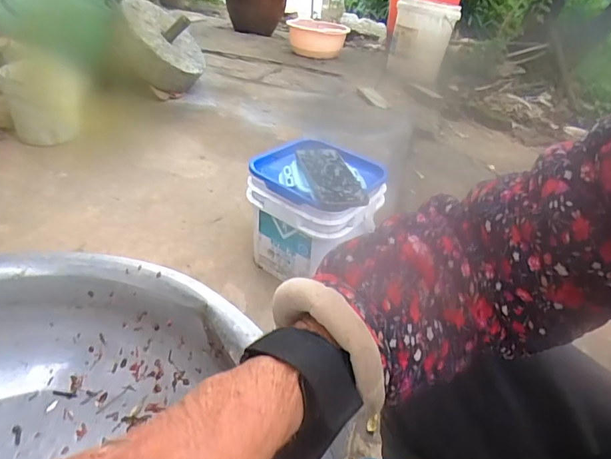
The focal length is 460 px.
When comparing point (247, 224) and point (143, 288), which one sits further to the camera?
point (247, 224)

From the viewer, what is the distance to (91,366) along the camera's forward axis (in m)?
0.647

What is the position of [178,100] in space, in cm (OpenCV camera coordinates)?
(-42.1, -43.0, 150.0)

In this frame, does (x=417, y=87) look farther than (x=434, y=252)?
Yes

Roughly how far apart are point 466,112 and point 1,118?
1.788 metres

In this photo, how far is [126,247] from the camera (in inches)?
35.40

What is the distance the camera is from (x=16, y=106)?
3.882 ft

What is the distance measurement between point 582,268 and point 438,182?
4.206 ft

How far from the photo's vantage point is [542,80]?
95.57 inches

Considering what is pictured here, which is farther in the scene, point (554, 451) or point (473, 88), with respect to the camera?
point (473, 88)

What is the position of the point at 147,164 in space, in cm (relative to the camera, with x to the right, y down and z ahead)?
(-40.4, -16.6, 116.7)

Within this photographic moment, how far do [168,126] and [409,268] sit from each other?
1.243 metres

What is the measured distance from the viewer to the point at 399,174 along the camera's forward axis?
1.365 metres

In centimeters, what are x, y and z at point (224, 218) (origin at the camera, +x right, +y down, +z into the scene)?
(-17.9, -2.5, 101.6)

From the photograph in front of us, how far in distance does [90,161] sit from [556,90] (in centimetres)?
238.3

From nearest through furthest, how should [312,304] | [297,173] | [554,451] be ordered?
[312,304] < [554,451] < [297,173]

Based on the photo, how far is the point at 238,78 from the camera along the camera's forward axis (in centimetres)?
184.6

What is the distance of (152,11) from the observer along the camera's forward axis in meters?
1.473

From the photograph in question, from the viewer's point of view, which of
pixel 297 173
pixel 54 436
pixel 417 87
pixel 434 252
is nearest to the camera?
pixel 434 252

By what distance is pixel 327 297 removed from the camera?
0.240 m

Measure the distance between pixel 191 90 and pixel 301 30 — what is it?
101.9 centimetres

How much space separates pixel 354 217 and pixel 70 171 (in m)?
0.734

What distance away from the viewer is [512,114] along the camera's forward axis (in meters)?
2.215
